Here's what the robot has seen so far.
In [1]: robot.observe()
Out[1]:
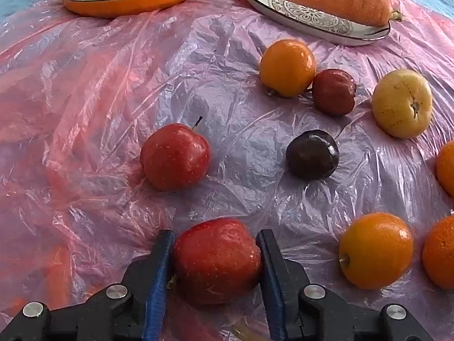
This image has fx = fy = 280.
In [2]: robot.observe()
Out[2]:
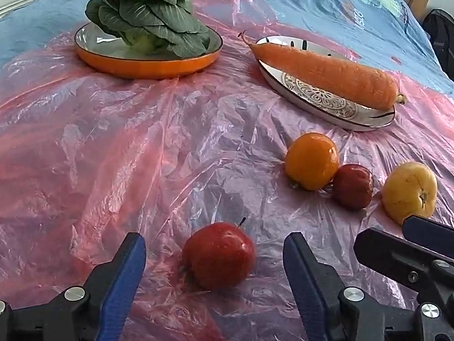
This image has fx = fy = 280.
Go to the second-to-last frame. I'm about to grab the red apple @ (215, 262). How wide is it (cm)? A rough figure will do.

3 cm

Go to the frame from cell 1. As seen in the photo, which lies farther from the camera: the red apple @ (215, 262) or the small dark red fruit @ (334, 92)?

the small dark red fruit

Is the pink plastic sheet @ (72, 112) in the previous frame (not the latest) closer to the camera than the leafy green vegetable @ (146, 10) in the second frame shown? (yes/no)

yes

